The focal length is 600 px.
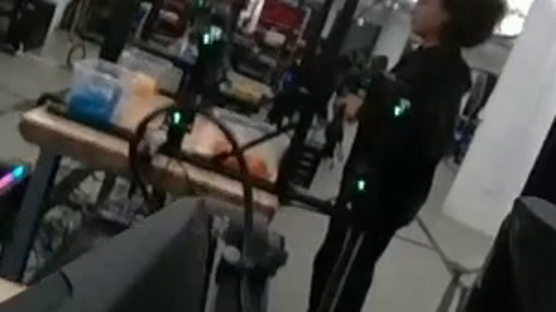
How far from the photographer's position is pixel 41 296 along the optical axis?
0.071 metres

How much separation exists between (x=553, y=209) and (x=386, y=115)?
1666mm

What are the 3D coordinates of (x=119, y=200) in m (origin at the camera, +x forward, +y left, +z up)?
(3.038, 0.784, -0.216)

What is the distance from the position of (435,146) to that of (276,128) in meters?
0.592

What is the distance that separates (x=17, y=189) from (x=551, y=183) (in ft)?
6.038

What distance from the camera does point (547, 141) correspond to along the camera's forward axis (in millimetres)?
675

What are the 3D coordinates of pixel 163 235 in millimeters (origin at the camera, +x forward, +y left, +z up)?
(89, 16, -11)

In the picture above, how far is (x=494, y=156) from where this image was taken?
197.39 inches

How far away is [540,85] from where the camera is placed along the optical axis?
4.804 m

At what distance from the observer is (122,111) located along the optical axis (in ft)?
6.731

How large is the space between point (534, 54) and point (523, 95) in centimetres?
34.6

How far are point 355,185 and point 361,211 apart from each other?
3.13 inches

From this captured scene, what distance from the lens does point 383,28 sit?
484.9 cm

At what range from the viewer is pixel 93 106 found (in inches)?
76.87

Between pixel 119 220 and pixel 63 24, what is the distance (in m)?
3.437

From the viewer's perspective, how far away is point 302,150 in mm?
2005

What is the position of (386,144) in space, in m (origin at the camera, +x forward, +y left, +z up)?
(1.738, -0.320, 0.034)

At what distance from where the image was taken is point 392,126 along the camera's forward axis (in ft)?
5.653
